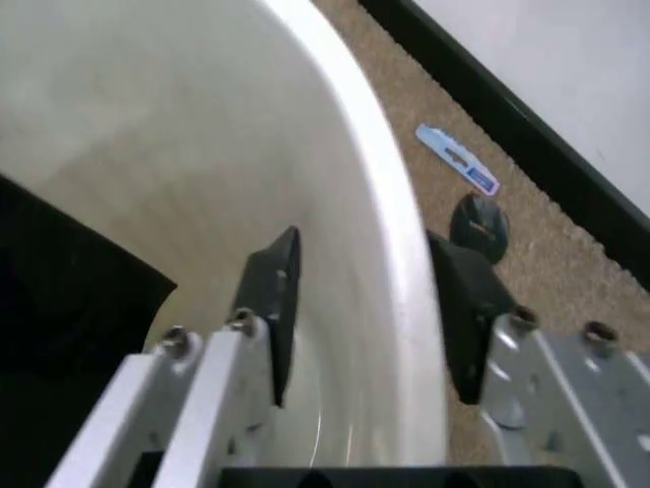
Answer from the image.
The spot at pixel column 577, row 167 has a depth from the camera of 13 inches.
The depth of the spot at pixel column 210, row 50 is 5 inches.
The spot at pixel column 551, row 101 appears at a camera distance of 12 inches.
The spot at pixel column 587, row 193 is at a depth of 13 inches.
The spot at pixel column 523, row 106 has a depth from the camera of 13 inches.
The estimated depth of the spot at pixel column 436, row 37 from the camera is 15 inches.
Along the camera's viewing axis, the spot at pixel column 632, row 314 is 13 inches out.
